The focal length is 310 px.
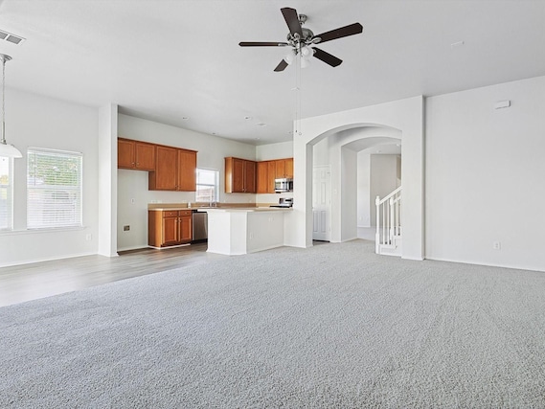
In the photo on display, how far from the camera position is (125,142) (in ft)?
21.3

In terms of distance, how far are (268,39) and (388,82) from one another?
2305 mm

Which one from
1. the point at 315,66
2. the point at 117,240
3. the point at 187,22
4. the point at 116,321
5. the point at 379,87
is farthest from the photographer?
the point at 117,240

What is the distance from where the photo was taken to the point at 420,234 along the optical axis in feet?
18.3

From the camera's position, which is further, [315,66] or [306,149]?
[306,149]

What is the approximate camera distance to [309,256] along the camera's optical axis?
5900 millimetres

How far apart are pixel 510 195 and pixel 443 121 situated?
1630 millimetres

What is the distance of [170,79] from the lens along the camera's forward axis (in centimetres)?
472

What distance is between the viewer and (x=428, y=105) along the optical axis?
5665mm

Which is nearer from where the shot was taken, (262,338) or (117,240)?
(262,338)

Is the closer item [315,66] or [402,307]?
[402,307]

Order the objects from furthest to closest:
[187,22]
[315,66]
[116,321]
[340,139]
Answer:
1. [340,139]
2. [315,66]
3. [187,22]
4. [116,321]

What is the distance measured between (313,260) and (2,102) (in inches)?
228

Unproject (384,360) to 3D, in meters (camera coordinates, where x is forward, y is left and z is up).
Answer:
(2.09, -0.76, -1.05)

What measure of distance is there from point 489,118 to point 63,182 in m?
7.59

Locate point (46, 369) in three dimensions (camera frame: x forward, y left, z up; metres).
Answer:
(1.93, 1.44, -1.05)

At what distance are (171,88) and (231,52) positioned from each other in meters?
1.71

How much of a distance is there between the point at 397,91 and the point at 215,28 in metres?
3.41

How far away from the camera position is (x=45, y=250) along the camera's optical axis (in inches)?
214

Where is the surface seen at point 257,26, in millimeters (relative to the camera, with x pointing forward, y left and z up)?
(3314, 167, 1922)

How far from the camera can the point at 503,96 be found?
502 centimetres

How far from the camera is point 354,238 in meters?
8.72

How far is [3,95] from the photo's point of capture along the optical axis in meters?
4.88
